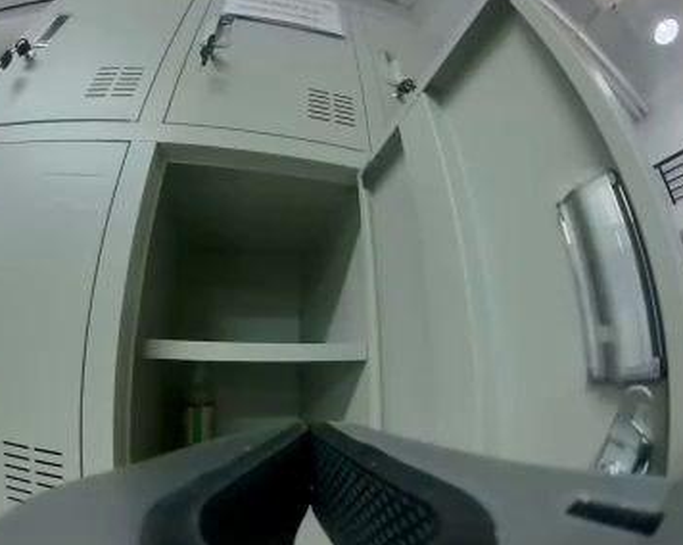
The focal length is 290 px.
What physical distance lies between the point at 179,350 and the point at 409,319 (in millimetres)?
234

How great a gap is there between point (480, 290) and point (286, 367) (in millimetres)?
533

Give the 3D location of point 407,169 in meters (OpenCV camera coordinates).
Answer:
(0.060, -0.093, 0.254)

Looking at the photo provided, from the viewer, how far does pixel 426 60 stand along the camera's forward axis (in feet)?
1.708

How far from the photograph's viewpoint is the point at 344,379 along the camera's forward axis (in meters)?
0.389

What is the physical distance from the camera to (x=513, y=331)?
0.158 meters

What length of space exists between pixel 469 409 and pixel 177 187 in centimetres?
39.9

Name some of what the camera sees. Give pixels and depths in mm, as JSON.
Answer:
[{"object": "open locker", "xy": [252, 279], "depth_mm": 637}]

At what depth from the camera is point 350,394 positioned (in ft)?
1.207

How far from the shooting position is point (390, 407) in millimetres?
267

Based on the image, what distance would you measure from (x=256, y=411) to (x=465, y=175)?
594mm

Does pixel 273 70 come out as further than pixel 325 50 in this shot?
No

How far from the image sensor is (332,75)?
0.399 meters

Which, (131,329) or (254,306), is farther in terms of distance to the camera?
(254,306)

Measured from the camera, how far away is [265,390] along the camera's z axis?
1.946 ft

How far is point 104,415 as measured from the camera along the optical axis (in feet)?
0.597

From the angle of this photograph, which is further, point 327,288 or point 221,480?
point 327,288

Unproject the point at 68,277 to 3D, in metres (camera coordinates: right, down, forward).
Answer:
(-0.250, 0.002, 0.199)
